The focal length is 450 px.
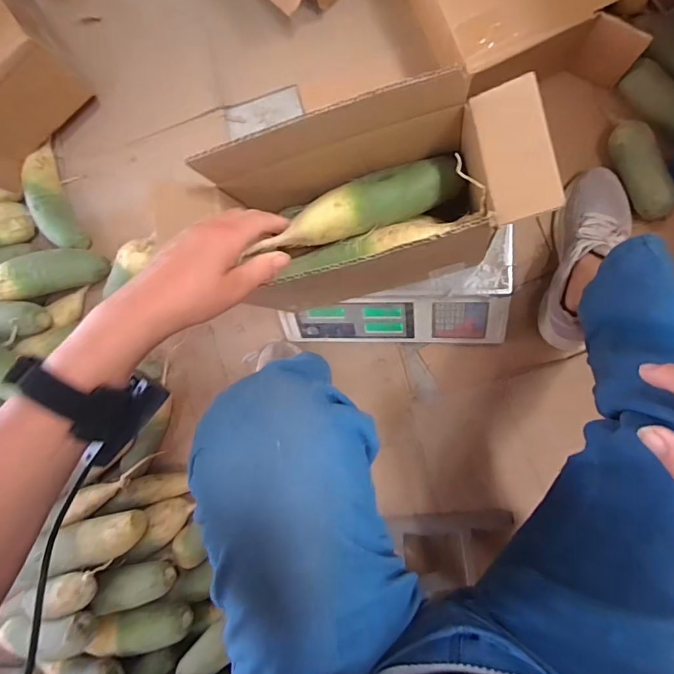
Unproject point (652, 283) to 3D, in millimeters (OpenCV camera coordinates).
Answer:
(261, -44, 351)

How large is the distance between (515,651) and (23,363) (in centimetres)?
42.5

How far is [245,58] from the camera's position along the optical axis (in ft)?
2.368

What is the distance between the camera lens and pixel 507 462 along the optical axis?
0.676 metres

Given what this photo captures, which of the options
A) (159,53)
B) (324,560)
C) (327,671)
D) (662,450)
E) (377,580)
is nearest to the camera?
(662,450)

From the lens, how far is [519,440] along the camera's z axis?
26.43 inches

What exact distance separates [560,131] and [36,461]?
2.447ft

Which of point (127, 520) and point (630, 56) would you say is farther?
point (127, 520)

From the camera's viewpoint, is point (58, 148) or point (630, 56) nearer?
point (630, 56)

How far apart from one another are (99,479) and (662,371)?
0.787 m

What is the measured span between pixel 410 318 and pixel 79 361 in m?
0.453

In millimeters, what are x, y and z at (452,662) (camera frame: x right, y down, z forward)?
(92, 254, 355)

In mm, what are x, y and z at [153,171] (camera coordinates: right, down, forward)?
(-307, -283, 772)

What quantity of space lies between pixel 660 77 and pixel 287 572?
0.745 m

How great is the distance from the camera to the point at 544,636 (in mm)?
351

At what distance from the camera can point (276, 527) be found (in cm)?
26.7

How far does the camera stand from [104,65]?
0.757 metres

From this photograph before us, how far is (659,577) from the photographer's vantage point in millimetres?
268

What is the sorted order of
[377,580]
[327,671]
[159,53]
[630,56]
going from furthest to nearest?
1. [159,53]
2. [630,56]
3. [377,580]
4. [327,671]

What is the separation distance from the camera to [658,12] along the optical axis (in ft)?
1.885

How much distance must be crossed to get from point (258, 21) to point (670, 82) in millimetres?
616

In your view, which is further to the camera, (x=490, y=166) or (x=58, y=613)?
(x=58, y=613)

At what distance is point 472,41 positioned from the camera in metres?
0.539
